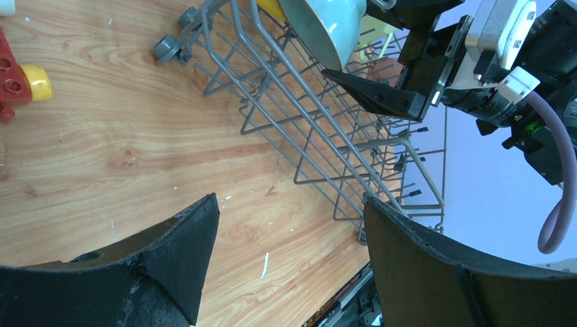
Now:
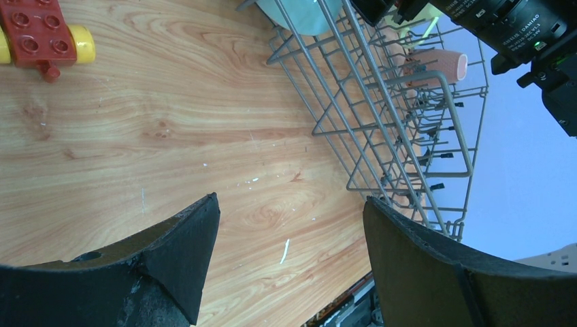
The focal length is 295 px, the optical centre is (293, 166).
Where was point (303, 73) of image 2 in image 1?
[268, 89]
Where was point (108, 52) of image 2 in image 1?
[66, 87]
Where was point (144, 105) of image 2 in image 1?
[107, 135]
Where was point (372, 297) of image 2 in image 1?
[359, 301]
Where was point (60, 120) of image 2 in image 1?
[19, 158]
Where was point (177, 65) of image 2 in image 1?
[138, 93]
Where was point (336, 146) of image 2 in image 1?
[310, 156]
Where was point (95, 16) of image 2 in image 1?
[50, 53]
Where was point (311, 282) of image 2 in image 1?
[295, 293]
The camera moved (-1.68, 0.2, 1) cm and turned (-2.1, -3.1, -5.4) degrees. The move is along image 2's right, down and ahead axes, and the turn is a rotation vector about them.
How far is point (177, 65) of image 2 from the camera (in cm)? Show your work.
Same point in image 1: (138, 93)
Lens distortion: small
Corrected for the turn = (138, 93) rotated by (2.1, 3.1, 5.4) degrees = (164, 70)
Disparity in x = 164 - 177 = -13 px
Pixels from centre = 164 - 293 = -129 px
Depth = (focal length · move right - pixels from centre · move ahead) / disparity = (295 · (-1.68) - (-129) · 1) / (-13) = (-495.6 - (-129)) / (-13) = -366.6 / (-13) = 28.2 cm
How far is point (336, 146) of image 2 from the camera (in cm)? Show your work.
Same point in image 1: (310, 156)
Lens distortion: small
Corrected for the turn = (310, 156) rotated by (2.1, 3.1, 5.4) degrees = (327, 148)
Disparity in x = 327 - 336 = -9 px, too small to triangulate
Estimated depth ≈ 49.1 cm
